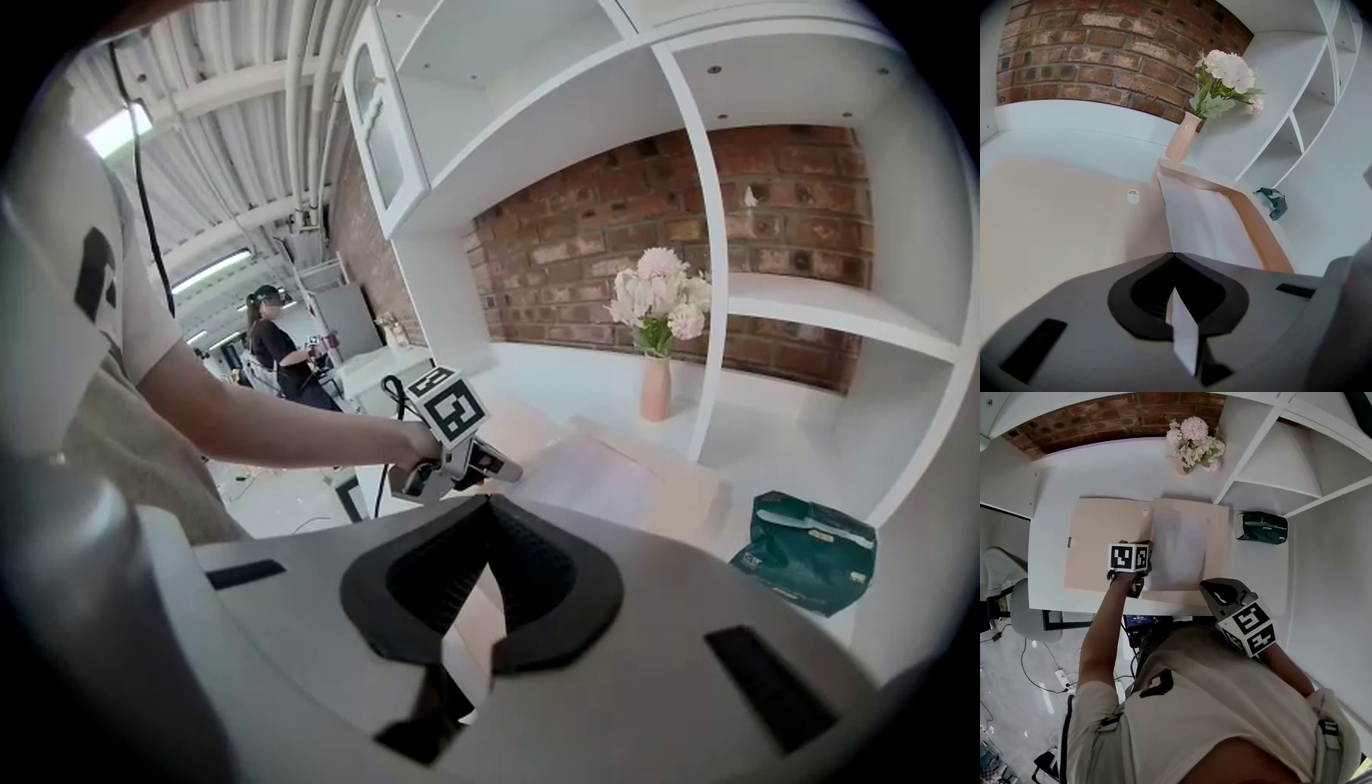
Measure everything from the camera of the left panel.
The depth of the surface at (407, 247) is 613 millimeters.
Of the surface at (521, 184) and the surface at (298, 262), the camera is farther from the surface at (298, 262).
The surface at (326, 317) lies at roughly 2070 millimeters from the camera.
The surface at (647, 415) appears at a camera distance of 392 millimeters.
